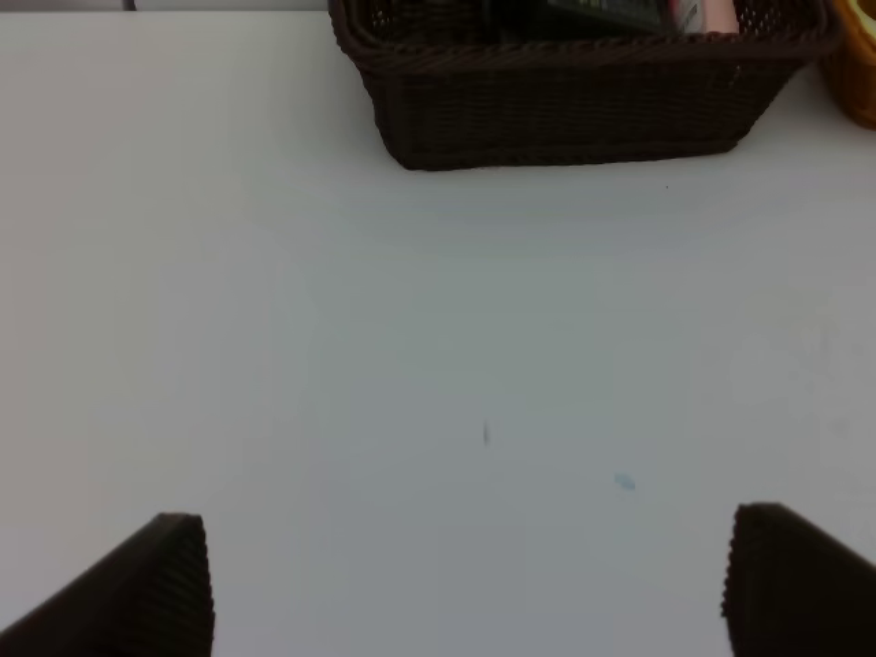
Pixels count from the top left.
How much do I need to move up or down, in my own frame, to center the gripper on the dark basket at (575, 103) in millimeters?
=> up: 8 mm
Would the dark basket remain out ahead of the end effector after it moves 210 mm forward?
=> yes
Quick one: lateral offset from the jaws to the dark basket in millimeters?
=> right: 76 mm
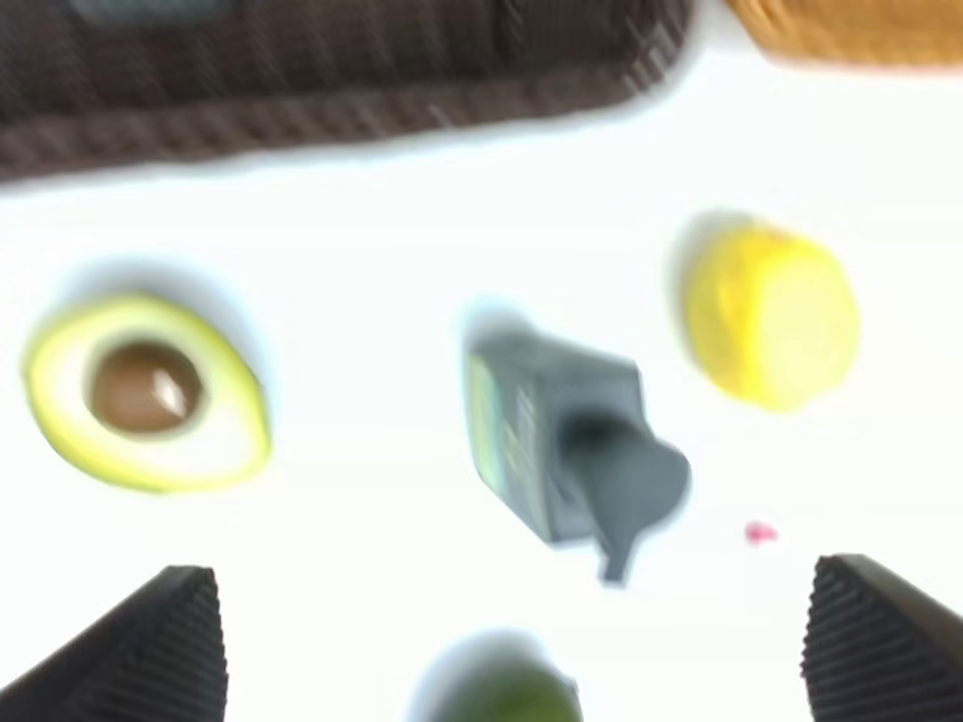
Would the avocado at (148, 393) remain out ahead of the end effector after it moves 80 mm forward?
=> yes
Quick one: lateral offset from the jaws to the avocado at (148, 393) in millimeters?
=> left: 115 mm
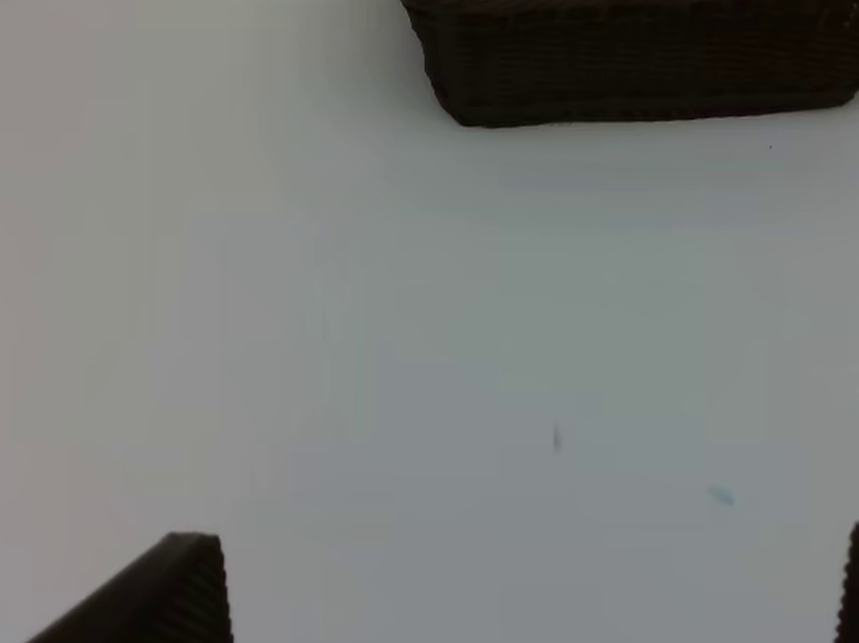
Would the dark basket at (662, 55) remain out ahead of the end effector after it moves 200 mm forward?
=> yes
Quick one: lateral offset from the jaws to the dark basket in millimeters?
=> right: 77 mm
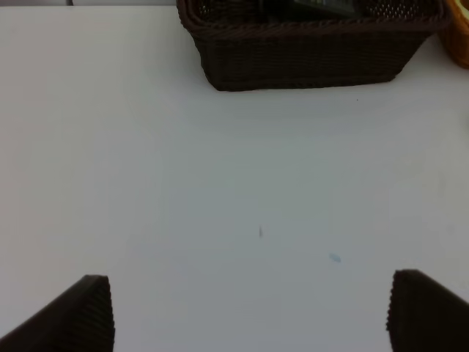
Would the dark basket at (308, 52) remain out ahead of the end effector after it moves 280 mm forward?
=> yes
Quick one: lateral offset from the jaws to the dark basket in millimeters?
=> right: 76 mm
